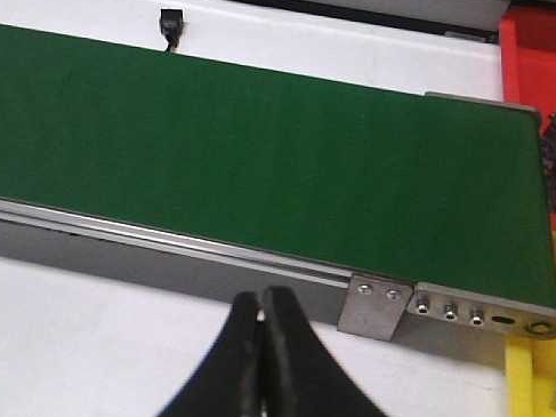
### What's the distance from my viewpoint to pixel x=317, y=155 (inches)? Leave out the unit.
13.9

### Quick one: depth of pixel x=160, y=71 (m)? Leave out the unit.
0.389

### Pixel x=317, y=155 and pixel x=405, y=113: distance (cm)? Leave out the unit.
7.2

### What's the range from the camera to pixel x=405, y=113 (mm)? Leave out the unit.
379

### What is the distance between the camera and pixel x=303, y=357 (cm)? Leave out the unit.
8.6

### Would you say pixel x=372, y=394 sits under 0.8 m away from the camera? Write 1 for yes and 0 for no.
1

